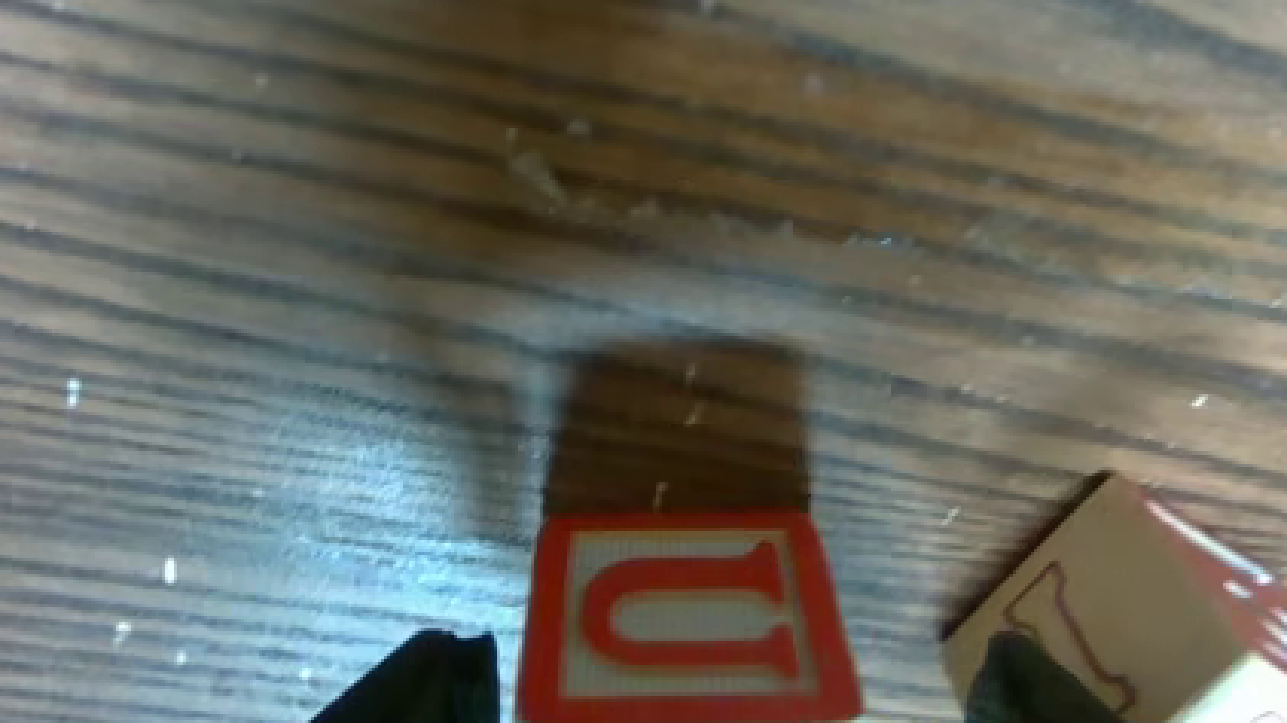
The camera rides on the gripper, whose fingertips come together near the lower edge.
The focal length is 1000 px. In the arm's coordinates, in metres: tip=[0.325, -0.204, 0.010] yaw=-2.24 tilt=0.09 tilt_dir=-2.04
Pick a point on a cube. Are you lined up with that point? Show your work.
Cube: at (690, 712)
Where the gripper would land: (688, 687)
Error right in the image ≈ 0.000 m
Error up in the image ≈ 0.006 m (measured parallel to the ground, though from here the point appears below the landing spot)
Image right, in the arm's axes = (cos(yaw), sin(yaw)) = (cos(-2.24), sin(-2.24)) = (-0.620, -0.784)
Image up, in the arm's axes = (-sin(yaw), cos(yaw)) = (0.784, -0.620)
Move = error right × image right + error up × image up = 0.000 × (-0.620, -0.784) + 0.006 × (0.784, -0.620) = (0.005, -0.004) m
Goal = tip + move = (0.325, -0.204) + (0.005, -0.004) = (0.330, -0.208) m
Length of the move = √(0.005² + (-0.004)²) = 0.006 m
Lined up (within 0.02 m)? 0.006 < 0.02, so yes
